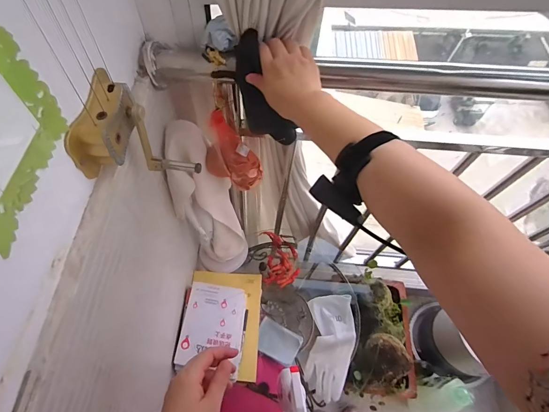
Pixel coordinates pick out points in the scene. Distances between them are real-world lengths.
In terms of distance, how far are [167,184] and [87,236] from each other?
285 millimetres

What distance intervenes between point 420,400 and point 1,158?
1480 mm

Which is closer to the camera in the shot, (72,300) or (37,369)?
(37,369)

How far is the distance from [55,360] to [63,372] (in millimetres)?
21

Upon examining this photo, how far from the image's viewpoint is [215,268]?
101.1 centimetres

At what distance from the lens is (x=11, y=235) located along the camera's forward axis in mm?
266

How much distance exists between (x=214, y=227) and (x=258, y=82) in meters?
0.45

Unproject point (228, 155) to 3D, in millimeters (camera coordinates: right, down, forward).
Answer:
(-96, -103, 646)

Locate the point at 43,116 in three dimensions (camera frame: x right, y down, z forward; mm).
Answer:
(-230, -89, 298)

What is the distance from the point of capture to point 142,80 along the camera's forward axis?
50.6 centimetres

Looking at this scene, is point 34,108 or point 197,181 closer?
point 34,108

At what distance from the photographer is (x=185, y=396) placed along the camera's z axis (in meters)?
0.36

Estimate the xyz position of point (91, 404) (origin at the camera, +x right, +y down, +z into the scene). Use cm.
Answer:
(-23.9, 25.9, 40.0)

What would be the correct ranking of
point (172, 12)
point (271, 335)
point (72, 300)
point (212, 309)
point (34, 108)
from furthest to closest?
point (271, 335)
point (212, 309)
point (172, 12)
point (72, 300)
point (34, 108)

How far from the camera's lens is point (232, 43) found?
519 mm

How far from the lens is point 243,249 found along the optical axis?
96.6 cm

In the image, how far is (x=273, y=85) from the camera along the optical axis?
0.48 meters

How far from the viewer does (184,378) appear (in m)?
0.38

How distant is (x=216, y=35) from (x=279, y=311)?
120.9 centimetres

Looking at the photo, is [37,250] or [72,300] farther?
[37,250]

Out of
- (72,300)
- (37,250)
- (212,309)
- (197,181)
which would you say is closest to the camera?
(72,300)

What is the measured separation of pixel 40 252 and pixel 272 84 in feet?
1.31

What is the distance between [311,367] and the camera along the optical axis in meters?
0.89
